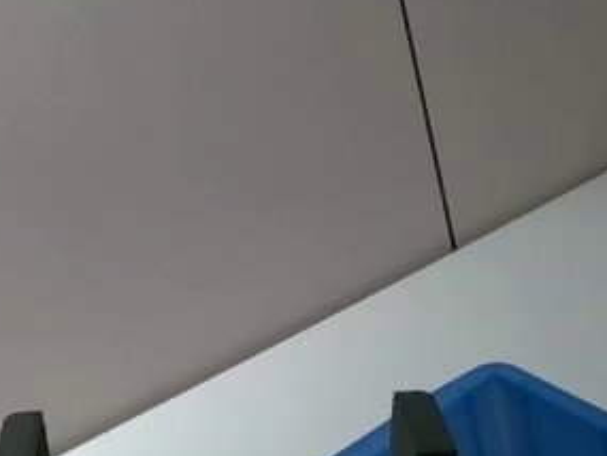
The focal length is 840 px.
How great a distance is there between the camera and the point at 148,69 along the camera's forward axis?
0.541 meters

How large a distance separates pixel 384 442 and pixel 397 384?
155mm

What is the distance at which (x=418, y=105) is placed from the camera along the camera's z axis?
0.662 metres

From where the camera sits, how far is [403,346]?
60.7cm

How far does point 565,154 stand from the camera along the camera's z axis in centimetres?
75.3

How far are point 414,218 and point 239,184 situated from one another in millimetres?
161

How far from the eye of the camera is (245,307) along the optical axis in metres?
0.627

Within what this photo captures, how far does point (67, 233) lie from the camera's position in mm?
539

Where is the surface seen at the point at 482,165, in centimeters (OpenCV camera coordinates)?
(14.3, -5.3, 71.0)

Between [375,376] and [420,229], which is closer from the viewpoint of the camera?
[375,376]

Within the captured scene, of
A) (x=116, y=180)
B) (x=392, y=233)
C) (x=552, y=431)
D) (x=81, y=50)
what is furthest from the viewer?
(x=392, y=233)

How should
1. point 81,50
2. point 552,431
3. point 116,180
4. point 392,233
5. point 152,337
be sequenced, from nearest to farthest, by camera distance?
point 552,431, point 81,50, point 116,180, point 152,337, point 392,233

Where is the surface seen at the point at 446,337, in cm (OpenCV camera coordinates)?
(9.5, 7.3, 60.5)

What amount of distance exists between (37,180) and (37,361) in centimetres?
12.3

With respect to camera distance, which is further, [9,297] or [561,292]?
[561,292]

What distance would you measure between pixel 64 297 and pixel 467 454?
268mm

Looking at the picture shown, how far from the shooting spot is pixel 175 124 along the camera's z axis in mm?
561

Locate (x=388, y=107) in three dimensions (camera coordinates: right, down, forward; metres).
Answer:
(0.063, -0.092, 0.648)

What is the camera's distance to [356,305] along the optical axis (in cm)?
66.6

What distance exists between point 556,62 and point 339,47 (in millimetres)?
211

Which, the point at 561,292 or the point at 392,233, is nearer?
the point at 561,292

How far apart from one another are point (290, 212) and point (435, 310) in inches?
4.97

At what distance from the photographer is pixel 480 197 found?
0.718 metres
